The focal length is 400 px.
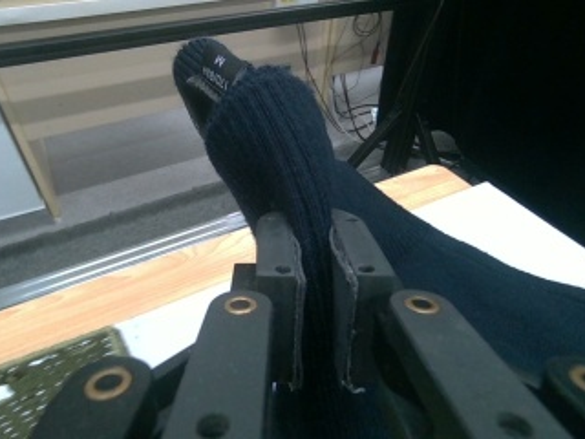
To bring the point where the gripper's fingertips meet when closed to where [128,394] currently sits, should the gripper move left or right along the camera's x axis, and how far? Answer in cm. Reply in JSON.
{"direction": "left", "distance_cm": 2.4}

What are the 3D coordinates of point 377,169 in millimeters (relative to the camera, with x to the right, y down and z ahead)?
(372, -223, 1788)

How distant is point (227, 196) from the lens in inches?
62.27

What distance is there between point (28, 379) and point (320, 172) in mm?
315

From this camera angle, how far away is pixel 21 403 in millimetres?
310

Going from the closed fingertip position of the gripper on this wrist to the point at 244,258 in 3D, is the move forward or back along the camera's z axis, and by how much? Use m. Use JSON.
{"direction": "forward", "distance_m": 0.436}

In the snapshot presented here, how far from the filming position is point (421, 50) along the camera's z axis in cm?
141.1

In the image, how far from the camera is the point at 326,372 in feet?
0.31

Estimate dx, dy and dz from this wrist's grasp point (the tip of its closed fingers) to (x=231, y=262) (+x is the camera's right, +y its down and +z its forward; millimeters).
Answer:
(-87, 52, 431)

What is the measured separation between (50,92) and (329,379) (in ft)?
4.59

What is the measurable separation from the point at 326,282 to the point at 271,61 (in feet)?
5.07

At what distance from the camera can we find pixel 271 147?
10.8cm

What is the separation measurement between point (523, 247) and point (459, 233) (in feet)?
0.28

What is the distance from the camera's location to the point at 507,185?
153.0cm

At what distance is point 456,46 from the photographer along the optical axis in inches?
56.62

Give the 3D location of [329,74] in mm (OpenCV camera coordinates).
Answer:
(157, -622, 1711)

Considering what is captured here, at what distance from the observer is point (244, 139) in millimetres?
111

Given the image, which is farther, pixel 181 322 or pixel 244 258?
pixel 244 258

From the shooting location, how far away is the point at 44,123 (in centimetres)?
122.9

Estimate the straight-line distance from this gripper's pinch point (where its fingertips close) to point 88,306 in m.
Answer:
0.45

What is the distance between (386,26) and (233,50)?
711mm

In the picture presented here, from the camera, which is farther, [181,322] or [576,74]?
[576,74]

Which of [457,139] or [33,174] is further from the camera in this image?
[457,139]

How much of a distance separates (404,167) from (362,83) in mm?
470

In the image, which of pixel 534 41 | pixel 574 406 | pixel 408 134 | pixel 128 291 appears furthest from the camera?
pixel 408 134

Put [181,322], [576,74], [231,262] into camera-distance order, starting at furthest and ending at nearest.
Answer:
1. [576,74]
2. [231,262]
3. [181,322]

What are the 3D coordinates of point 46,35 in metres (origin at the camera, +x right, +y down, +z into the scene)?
(-0.695, -0.520, 1.068)
